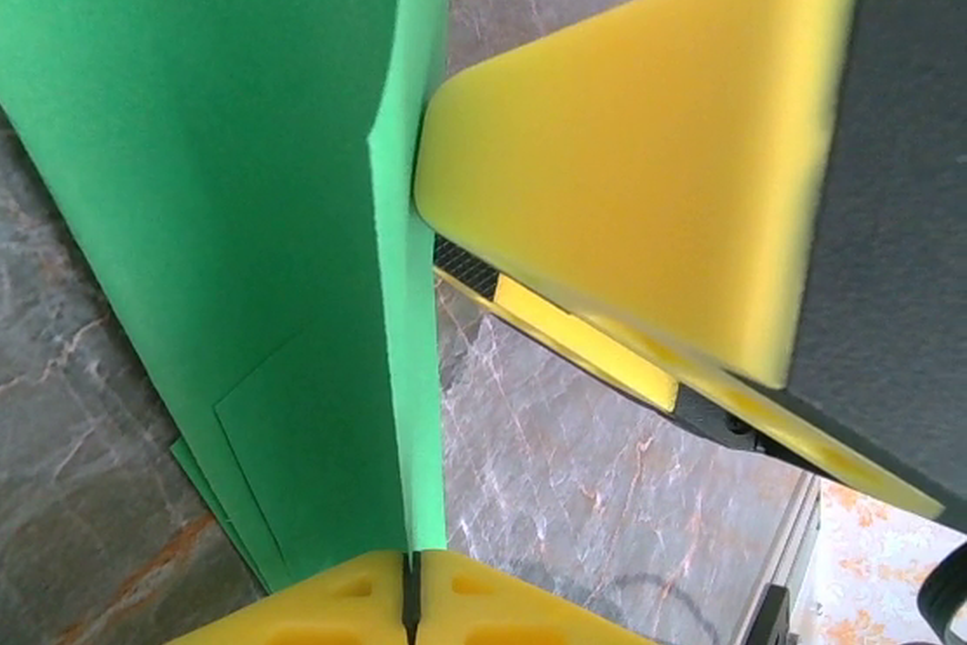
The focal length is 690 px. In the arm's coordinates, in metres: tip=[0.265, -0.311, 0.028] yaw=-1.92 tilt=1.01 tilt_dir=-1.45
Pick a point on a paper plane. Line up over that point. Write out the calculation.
Paper plane: at (221, 176)
Going straight down, the gripper lands at: (345, 567)
Gap right in the image: about -0.021 m
Gap up in the image: about 0.054 m
Image right, in the arm's axes = (cos(yaw), sin(yaw)) = (cos(-1.92), sin(-1.92)) = (-0.342, -0.940)
Image up, in the arm's axes = (-sin(yaw), cos(yaw)) = (0.940, -0.342)
Move = gap right * image right + gap up * image up = -0.021 * (-0.342, -0.940) + 0.054 * (0.940, -0.342) = (0.058, 0.001) m
New position = tip + move = (0.265, -0.311) + (0.058, 0.001) = (0.323, -0.310) m
Length of the move = sqrt(0.058^2 + 0.001^2) = 0.058 m
Lined up already (within 0.02 m)? 0.058 >= 0.02, so no
